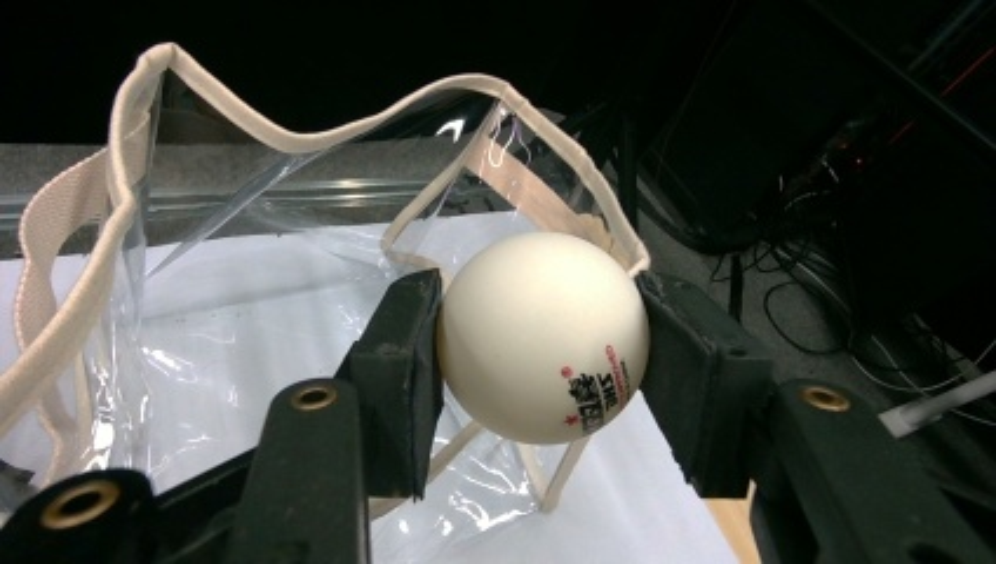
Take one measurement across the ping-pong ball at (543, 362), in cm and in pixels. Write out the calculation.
Actual size ~ 3.7 cm
Edges: (543, 233), (543, 442)
Size in the image = 442 - 233 = 209 px
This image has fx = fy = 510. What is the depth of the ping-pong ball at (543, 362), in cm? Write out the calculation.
Depth = focal length * actual size / size in the image = 510 * 3.7 / 209 = 9.0 cm
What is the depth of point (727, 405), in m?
0.07
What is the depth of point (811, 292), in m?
1.59
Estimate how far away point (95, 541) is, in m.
0.05
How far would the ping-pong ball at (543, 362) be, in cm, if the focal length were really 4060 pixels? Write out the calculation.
Depth = focal length * actual size / size in the image = 4060 * 3.7 / 209 = 71.9 cm
